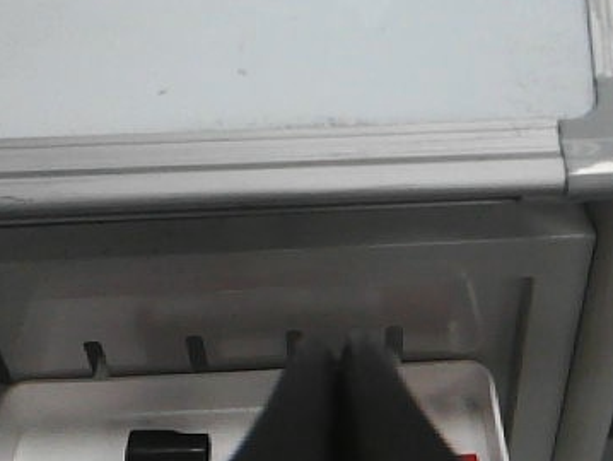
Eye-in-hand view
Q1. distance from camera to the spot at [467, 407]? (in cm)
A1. 35.1 cm

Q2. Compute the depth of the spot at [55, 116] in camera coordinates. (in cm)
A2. 22.9 cm

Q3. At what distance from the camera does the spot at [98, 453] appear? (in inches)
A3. 13.7 in

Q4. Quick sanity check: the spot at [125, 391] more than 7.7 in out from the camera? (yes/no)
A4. Yes

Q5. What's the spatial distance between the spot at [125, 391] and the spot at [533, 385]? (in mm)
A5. 168 mm

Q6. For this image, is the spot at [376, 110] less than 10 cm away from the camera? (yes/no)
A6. No

